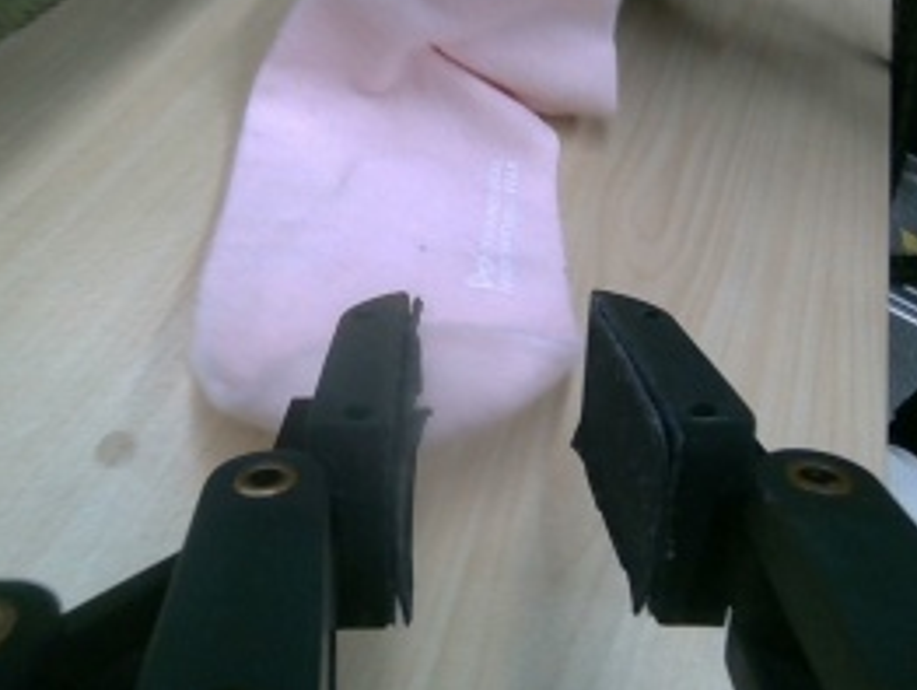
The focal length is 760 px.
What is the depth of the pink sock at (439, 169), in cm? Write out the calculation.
True span ≈ 7.6 cm
Endpoints: (239, 141), (554, 186)
Span in pixels = √((554 − 239)² + (186 − 141)²) = 318 px
Depth = focal length × true span / span in pixels = 760 × 7.6 / 318 = 18.2 cm
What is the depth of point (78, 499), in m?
0.124
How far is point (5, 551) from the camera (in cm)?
11.7
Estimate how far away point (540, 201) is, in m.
0.184
